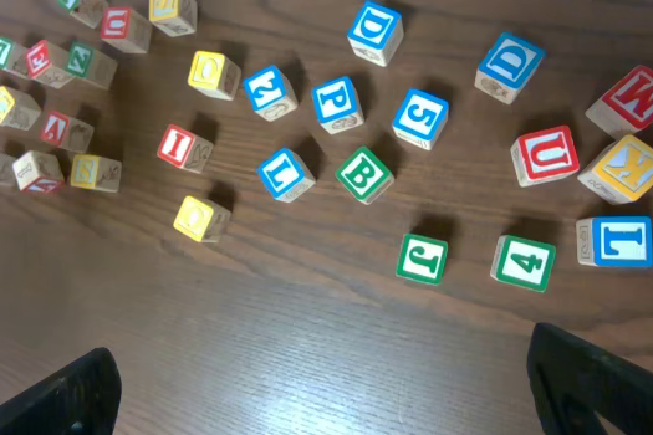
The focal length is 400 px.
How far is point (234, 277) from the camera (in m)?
0.351
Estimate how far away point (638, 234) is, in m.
0.238
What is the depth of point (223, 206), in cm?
35.8
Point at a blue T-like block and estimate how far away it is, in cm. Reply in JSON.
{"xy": [615, 242], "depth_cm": 24.1}
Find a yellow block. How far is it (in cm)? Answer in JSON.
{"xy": [212, 75], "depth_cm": 33.4}
